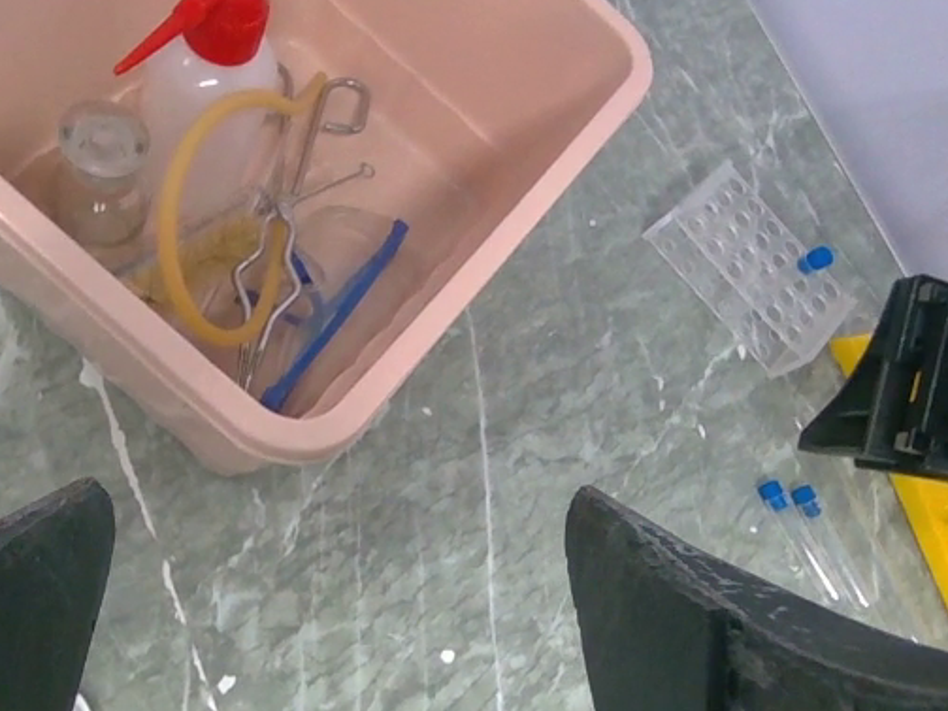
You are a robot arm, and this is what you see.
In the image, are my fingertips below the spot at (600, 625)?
no
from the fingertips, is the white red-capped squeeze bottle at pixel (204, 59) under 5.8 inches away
no
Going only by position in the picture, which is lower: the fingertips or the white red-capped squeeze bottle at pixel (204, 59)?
the fingertips
